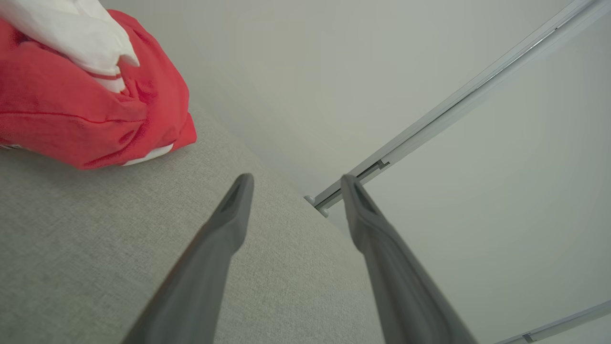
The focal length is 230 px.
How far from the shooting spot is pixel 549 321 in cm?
91.8

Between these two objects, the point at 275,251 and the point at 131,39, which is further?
the point at 275,251

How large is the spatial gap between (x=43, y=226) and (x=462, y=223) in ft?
3.106

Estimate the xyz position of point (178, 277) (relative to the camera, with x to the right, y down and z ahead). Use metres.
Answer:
(-0.034, 0.030, 0.062)

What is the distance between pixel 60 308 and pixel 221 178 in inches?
7.74

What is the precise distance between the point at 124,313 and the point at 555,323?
1.449 metres

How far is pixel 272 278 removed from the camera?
266 millimetres

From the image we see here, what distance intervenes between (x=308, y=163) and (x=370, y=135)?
0.202m

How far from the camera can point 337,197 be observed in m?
0.785

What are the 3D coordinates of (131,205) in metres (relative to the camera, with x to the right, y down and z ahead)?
(-0.152, 0.034, 0.202)

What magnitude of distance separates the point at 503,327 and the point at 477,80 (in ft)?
3.522

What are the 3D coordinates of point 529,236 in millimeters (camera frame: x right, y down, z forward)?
(756, 235, 756)

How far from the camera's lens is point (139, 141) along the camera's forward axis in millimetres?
189

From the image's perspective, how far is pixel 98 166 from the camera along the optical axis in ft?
0.546

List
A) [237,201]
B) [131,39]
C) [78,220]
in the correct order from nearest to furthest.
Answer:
1. [237,201]
2. [78,220]
3. [131,39]

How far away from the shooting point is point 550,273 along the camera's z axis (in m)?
0.809

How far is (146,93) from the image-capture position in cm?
20.6

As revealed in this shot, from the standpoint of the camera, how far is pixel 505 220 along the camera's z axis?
74.2 cm

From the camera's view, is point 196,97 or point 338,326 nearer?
point 338,326

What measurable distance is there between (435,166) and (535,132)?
10.79 inches

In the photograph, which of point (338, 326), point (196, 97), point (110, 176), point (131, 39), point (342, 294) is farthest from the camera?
point (196, 97)

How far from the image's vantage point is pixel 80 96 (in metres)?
0.147

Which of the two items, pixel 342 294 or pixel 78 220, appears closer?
pixel 78 220
